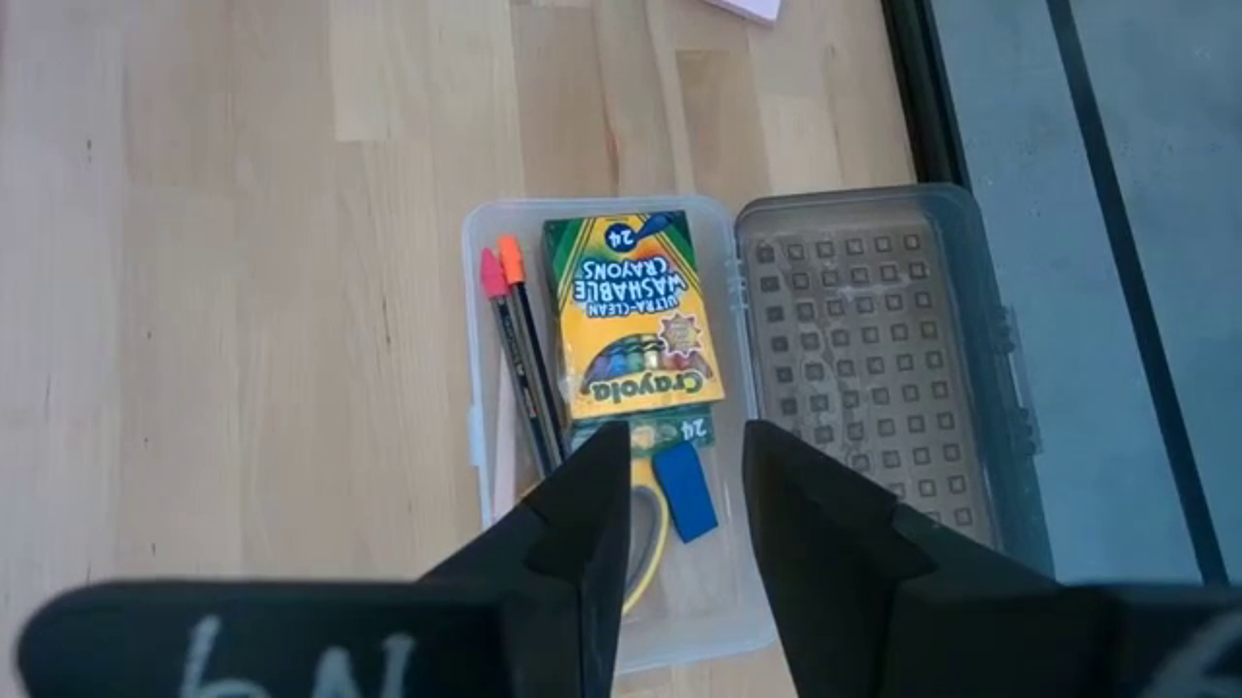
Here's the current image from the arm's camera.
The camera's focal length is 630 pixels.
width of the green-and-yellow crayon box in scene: 69mm.
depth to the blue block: 305mm.
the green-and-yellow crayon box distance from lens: 297mm.
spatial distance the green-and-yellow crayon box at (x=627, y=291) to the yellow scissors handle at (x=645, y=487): 96mm.
